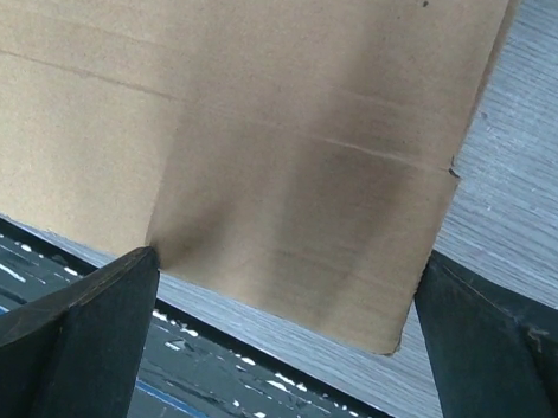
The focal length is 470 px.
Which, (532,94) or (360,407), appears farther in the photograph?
(360,407)

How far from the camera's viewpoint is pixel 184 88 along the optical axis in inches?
5.05

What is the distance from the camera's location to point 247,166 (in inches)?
5.16

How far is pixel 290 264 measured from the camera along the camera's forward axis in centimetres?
13.7

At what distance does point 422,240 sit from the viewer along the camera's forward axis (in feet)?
0.413

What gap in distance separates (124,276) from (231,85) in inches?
2.28

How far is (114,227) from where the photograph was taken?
14.9cm

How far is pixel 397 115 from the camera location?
118 millimetres

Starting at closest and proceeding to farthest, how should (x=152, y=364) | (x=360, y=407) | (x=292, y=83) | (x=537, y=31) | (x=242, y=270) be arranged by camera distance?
1. (x=292, y=83)
2. (x=242, y=270)
3. (x=537, y=31)
4. (x=360, y=407)
5. (x=152, y=364)

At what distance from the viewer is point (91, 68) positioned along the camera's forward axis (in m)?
0.133

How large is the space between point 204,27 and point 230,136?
0.097 feet

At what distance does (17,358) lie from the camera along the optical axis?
0.248ft

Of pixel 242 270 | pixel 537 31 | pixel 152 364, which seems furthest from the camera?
pixel 152 364

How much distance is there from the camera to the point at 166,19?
0.406 feet

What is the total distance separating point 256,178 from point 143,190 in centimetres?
3.6

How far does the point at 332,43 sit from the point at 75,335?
9.0 centimetres

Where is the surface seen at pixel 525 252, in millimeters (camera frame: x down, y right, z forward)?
(20, 111, 207)

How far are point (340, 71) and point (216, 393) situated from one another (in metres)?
0.236

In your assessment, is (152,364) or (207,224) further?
(152,364)

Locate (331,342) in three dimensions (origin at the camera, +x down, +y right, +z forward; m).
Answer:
(0.073, 0.028, 0.254)

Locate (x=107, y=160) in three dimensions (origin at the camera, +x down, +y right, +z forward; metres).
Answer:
(-0.015, -0.052, 0.141)

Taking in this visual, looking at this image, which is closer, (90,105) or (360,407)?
(90,105)
